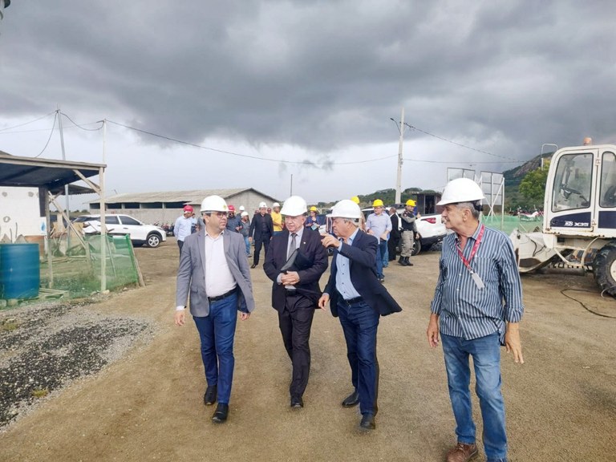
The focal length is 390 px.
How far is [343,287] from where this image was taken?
3.34 m

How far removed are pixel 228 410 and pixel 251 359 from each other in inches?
48.9

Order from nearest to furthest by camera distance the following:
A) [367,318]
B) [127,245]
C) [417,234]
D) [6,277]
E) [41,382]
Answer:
[367,318], [41,382], [6,277], [127,245], [417,234]

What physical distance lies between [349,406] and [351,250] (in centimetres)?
145

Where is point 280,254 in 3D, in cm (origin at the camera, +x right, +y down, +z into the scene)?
(-27, 23, 382)

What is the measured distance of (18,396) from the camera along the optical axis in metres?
3.79

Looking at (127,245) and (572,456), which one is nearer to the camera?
(572,456)

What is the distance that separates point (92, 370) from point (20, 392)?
2.24ft

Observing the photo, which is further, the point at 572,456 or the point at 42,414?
the point at 42,414

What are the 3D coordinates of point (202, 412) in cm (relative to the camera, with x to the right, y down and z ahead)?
(-93, 160, 348)

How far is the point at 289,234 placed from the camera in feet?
12.7

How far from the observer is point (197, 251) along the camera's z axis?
140 inches

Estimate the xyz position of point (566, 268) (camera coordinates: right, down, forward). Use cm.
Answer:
(727, 105, 1108)

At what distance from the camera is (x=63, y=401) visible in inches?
146

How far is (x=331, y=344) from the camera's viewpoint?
5129 mm

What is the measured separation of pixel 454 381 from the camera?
8.91 feet

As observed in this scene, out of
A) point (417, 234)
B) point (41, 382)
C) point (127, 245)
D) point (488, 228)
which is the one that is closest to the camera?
point (488, 228)

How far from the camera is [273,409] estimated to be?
350 centimetres

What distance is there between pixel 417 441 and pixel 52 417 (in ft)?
10.1

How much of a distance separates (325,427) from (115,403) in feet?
6.50

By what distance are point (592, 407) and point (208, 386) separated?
11.1 ft

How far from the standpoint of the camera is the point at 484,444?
8.37ft

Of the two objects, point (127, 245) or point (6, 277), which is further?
point (127, 245)
